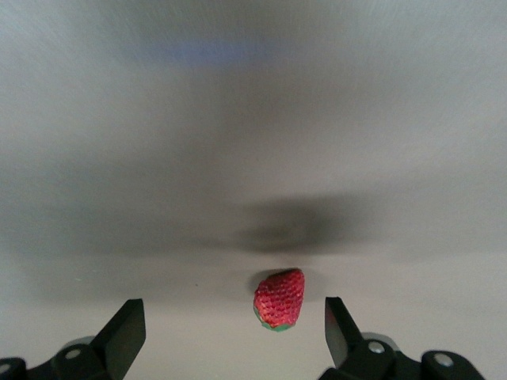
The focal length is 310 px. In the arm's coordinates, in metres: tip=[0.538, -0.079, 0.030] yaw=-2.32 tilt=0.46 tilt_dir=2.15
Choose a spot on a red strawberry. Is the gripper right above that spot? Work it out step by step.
Red strawberry: pixel (279, 293)
Spot straight below the gripper: (244, 254)
Error right in the picture ≈ 0.024 m
Error up in the picture ≈ -0.015 m
Picture right, in the arm's axes = (cos(yaw), sin(yaw)) = (cos(-2.32), sin(-2.32)) = (-0.681, -0.732)
Picture up, in the arm's axes = (-sin(yaw), cos(yaw)) = (0.732, -0.681)
Move = error right · picture right + error up · picture up = 0.024 · (-0.681, -0.732) + (-0.015) · (0.732, -0.681) = (-0.027, -0.007) m
Target = tip + move = (0.538, -0.079) + (-0.027, -0.007) = (0.511, -0.086) m
Distance to move = √((-0.027)² + (-0.007)²) = 0.028 m
Lined up (within 0.02 m)? 0.028 ≥ 0.02, so no
